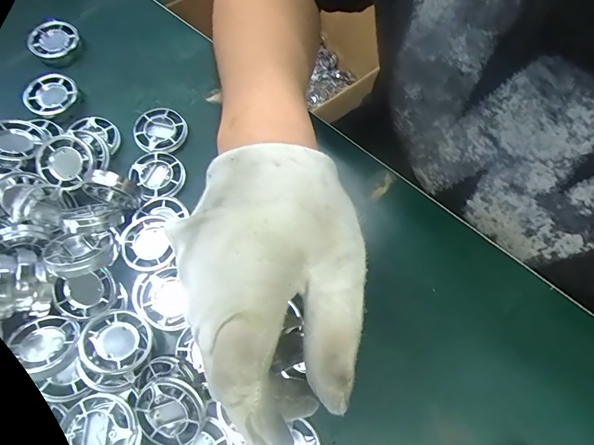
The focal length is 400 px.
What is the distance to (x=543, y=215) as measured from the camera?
1.011 ft

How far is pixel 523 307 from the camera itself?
27.5cm

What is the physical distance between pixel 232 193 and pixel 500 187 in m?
0.24

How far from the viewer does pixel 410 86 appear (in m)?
0.31

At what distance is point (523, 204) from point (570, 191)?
1.45 inches

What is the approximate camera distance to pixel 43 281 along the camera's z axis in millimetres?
242

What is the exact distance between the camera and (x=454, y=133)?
324mm

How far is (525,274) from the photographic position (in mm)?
284

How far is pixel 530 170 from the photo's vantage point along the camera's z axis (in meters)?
0.30

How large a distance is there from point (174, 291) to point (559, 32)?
0.879ft

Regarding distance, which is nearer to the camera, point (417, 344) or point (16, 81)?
point (417, 344)

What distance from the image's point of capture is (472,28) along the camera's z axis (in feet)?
0.87

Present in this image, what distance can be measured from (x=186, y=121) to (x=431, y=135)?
19.9 cm

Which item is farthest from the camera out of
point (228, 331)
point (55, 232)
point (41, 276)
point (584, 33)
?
point (55, 232)

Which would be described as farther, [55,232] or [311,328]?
[55,232]

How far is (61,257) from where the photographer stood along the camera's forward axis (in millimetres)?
237

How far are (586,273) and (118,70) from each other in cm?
41.5

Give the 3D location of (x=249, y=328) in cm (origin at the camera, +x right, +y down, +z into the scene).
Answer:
(-1.8, 3.9, 15.0)

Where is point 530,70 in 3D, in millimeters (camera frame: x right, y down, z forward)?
(151, -98, 261)

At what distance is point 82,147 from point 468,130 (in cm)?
29.1

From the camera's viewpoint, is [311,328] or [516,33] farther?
[516,33]

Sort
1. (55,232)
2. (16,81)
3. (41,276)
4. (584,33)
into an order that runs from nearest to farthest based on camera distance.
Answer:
1. (584,33)
2. (41,276)
3. (55,232)
4. (16,81)

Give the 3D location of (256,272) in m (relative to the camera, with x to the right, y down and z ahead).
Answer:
(-0.015, 0.019, 0.152)
